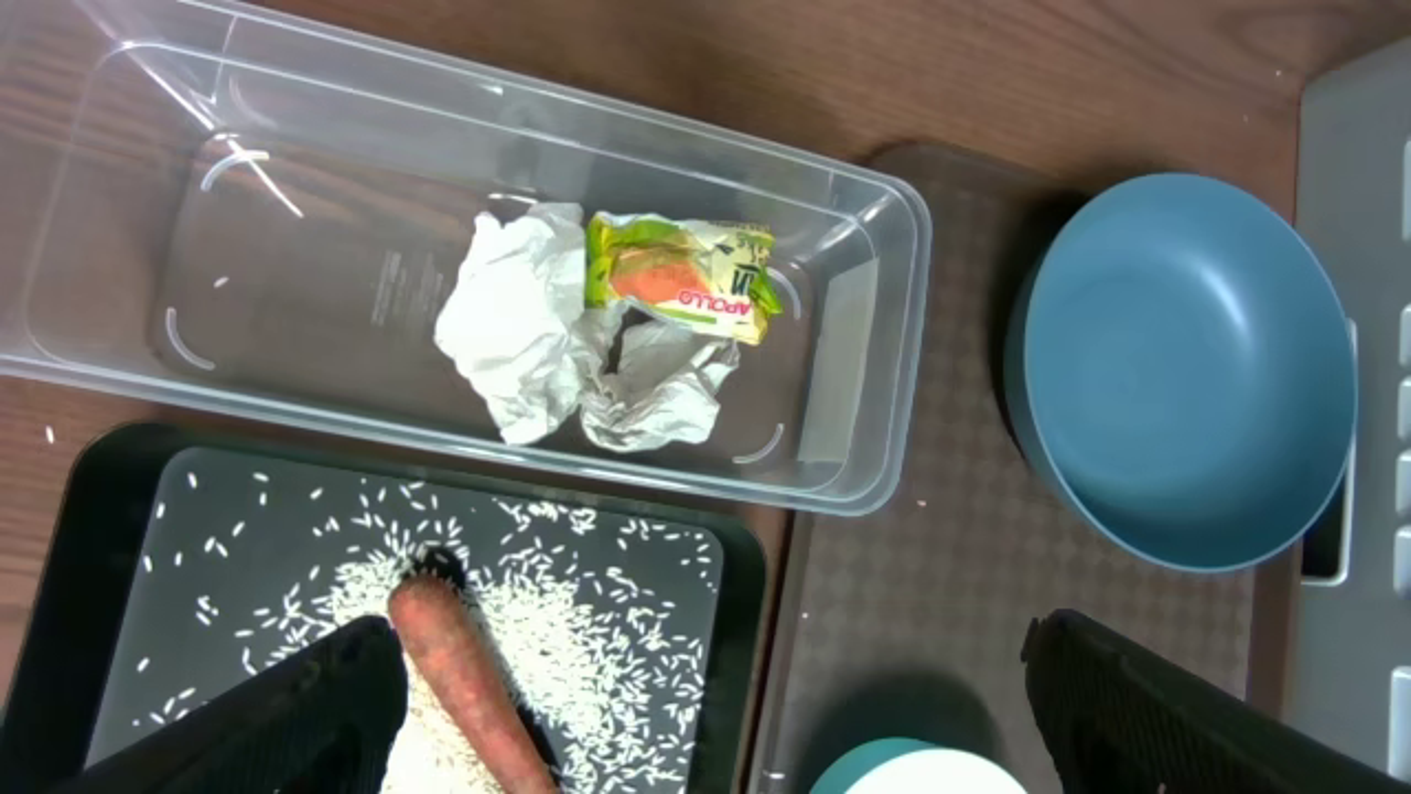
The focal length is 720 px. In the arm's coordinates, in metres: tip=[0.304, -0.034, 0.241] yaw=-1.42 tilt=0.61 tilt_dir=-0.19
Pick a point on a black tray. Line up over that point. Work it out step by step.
Black tray: pixel (95, 554)
Spot straight below the gripper: (586, 527)
Offset right in the picture ~ -0.195 m
Offset up in the picture ~ -0.010 m
Picture right, in the arm's axes = (cos(yaw), sin(yaw)) = (cos(-1.42), sin(-1.42)) = (0.150, -0.989)
Picture up, in the arm's axes = (-sin(yaw), cos(yaw)) = (0.989, 0.150)
Move = offset right * picture right + offset up * picture up = -0.195 * (0.150, -0.989) + (-0.010) * (0.989, 0.150) = (-0.039, 0.191) m
New position = tip + move = (0.304, -0.034) + (-0.039, 0.191) = (0.265, 0.157) m
Length of the move = sqrt((-0.039)**2 + 0.191**2) = 0.195 m
Already lined up (within 0.02 m)? 0.195 >= 0.02, so no
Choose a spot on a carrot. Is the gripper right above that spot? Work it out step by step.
Carrot: pixel (444, 642)
Spot straight below the gripper: (586, 527)
Offset right in the picture ~ -0.059 m
Offset up in the picture ~ -0.046 m
Picture right, in the arm's axes = (cos(yaw), sin(yaw)) = (cos(-1.42), sin(-1.42)) = (0.150, -0.989)
Picture up, in the arm's axes = (-sin(yaw), cos(yaw)) = (0.989, 0.150)
Move = offset right * picture right + offset up * picture up = -0.059 * (0.150, -0.989) + (-0.046) * (0.989, 0.150) = (-0.054, 0.051) m
New position = tip + move = (0.304, -0.034) + (-0.054, 0.051) = (0.250, 0.017) m
Length of the move = sqrt((-0.054)**2 + 0.051**2) = 0.074 m
Lined up (within 0.02 m)? 0.074 >= 0.02, so no
